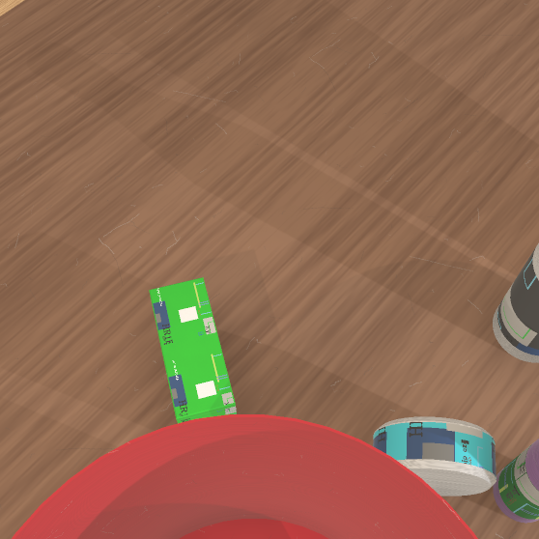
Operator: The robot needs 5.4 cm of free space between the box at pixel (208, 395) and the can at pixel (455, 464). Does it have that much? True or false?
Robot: True.
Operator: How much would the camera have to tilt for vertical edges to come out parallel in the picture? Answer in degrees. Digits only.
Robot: 61
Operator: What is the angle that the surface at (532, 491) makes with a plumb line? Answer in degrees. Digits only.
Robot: 0
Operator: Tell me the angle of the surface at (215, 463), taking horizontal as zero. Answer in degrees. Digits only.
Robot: 87
